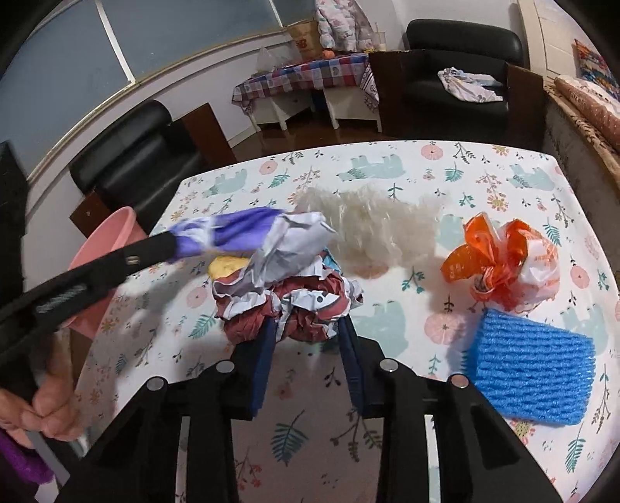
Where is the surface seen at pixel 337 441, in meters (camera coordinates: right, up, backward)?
(0.014, -0.089, -0.093)

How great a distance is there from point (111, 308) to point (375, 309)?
27.3cm

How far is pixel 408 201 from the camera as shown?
0.586ft

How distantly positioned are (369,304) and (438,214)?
0.091 meters

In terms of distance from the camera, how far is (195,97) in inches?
56.26

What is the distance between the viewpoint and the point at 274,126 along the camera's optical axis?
1.927 m

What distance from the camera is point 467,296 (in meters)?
0.118

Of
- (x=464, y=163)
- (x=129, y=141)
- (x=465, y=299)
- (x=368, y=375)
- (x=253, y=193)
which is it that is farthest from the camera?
(x=129, y=141)

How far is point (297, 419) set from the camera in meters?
0.106

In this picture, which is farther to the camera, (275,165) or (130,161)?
(130,161)

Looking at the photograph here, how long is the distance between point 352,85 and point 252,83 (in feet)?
2.924

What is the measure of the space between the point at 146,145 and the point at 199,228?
1.568 meters

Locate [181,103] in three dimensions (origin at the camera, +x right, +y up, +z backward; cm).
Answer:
(-99.3, 124.6, -137.5)

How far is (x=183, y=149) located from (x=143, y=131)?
0.442 meters

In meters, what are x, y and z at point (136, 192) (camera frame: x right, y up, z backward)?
(-0.908, 0.367, -0.988)

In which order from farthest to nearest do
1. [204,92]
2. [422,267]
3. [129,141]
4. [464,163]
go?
[204,92], [129,141], [464,163], [422,267]

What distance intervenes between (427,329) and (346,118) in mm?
1782

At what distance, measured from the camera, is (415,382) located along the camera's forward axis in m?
0.066

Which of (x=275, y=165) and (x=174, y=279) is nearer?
(x=174, y=279)

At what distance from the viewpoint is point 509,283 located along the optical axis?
0.079m

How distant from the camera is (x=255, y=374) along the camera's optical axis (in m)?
0.076

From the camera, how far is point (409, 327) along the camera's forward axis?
12.0 cm

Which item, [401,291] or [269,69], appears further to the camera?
[269,69]
